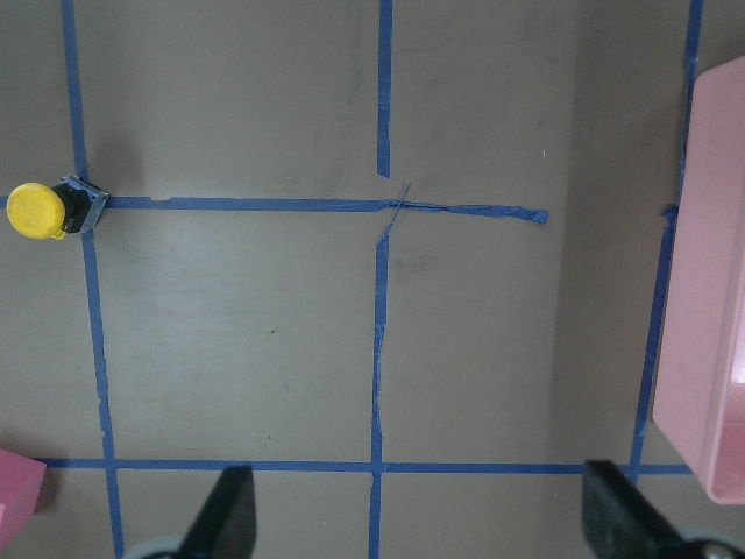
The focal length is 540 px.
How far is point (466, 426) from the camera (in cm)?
48.4
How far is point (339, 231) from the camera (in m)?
0.446
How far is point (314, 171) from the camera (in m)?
0.435
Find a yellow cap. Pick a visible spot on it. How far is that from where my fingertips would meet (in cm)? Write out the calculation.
Where the fingertips would meet: pixel (414, 476), depth ≈ 16.0 cm
Yellow cap: pixel (35, 209), depth ≈ 36.6 cm
Forward = object depth − fingertip depth = 36.6 − 16.0 = 20.6 cm
Right of the fingertips ≈ -24.2 cm
Down from the fingertips ≈ -10.7 cm
Straight-line distance = √(forward² + right² + down²) = √(20.6² + (-24.2)² + (-10.7)²) = 33.5 cm
